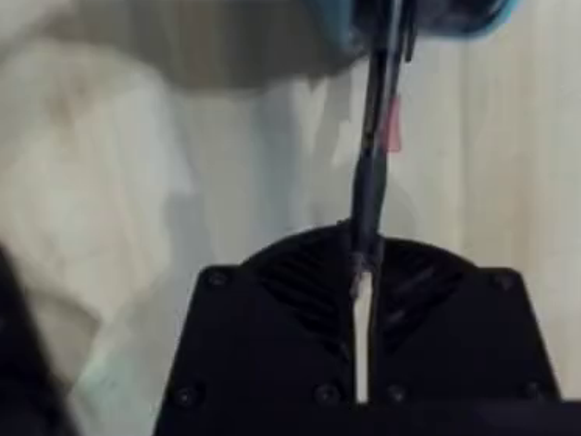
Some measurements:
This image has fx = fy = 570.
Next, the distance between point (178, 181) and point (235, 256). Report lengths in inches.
roughly 2.1 inches
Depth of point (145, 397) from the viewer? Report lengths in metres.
roughly 0.355 metres
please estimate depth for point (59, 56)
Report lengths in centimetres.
roughly 27.2 centimetres
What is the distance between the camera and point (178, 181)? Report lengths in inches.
roughly 11.9 inches
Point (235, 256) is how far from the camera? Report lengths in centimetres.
roughly 32.6 centimetres
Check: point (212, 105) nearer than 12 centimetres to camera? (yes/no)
no
